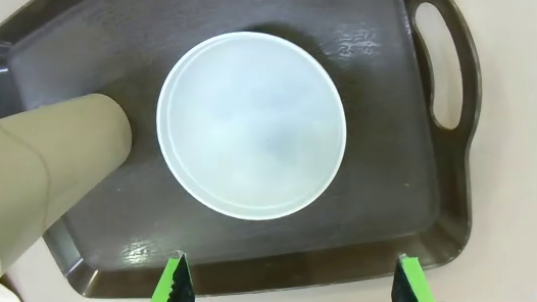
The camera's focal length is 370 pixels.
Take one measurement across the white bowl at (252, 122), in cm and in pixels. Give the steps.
True size ≈ 11.3 cm
Edge pixels: (157, 125), (345, 125)
Size in the image = 345 - 157 = 188 px
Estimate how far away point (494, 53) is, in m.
0.224
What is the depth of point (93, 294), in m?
0.339
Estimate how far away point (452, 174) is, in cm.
24.5
